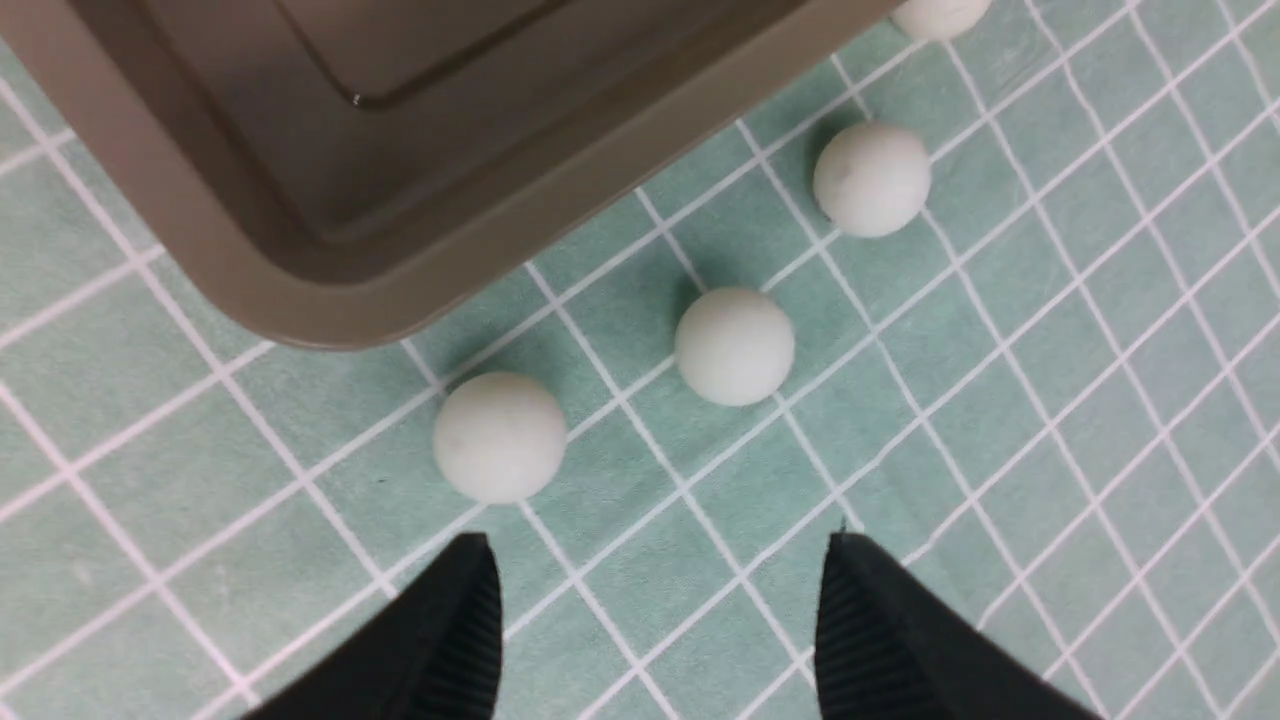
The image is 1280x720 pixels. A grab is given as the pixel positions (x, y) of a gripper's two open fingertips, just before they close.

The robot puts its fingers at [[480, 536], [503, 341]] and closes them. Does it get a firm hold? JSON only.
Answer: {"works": true}

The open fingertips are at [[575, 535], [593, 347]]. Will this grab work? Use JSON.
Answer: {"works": false, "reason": "slips"}

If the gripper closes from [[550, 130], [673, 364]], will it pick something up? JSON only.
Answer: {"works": false, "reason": "finger_hits_object"}

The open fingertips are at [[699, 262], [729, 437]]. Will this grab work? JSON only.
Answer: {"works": true}

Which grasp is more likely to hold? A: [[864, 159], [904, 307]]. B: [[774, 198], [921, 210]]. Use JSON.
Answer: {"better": "B", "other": "finger_hits_object"}

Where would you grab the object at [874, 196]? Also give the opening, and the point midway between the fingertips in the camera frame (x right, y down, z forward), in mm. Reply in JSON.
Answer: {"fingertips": [[817, 110], [880, 267]], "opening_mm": 62, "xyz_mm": [76, -67, 334]}

